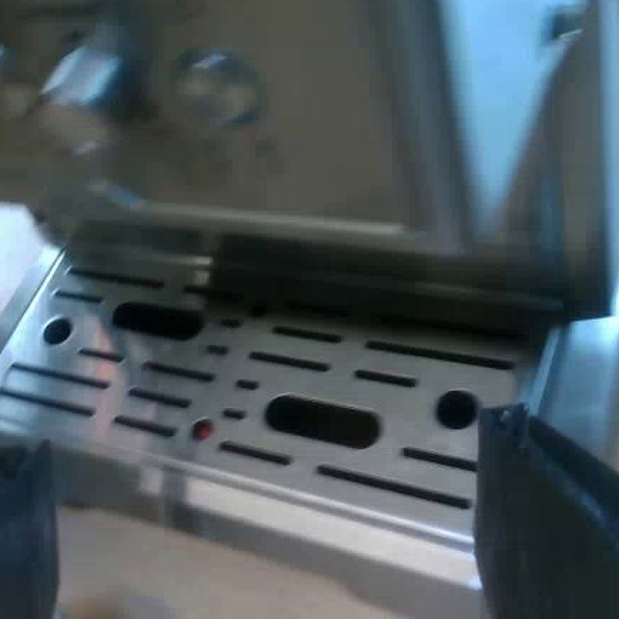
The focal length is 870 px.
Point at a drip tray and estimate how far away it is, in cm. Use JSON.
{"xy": [198, 405], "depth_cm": 41.7}
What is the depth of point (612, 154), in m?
0.323
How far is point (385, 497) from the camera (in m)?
0.357
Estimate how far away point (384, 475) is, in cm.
36.3
